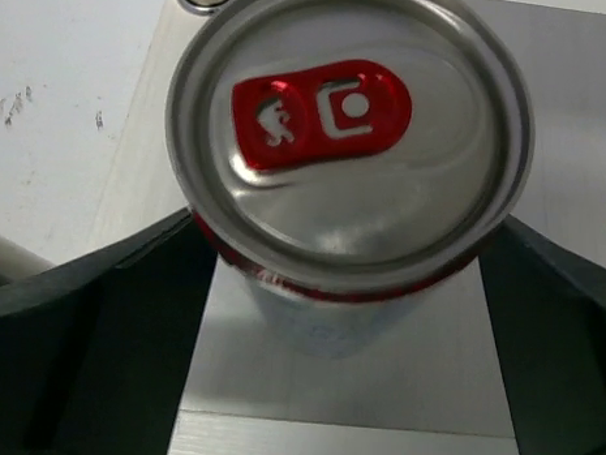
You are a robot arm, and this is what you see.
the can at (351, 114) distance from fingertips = 4.5 centimeters
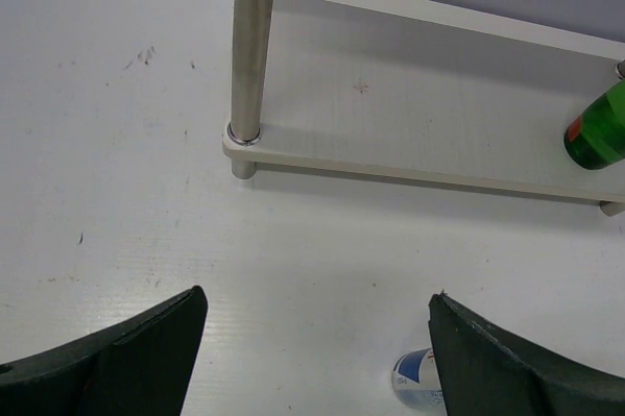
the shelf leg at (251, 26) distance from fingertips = 19.2 centimeters
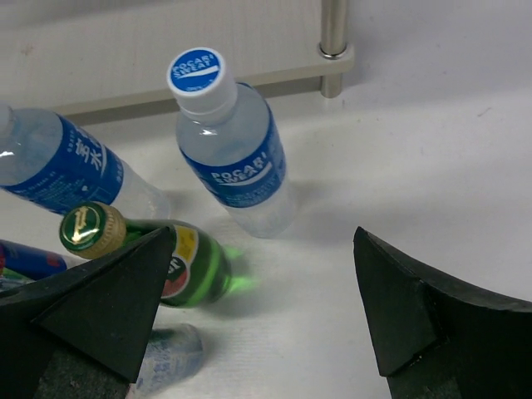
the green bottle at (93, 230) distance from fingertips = 8.4 centimeters
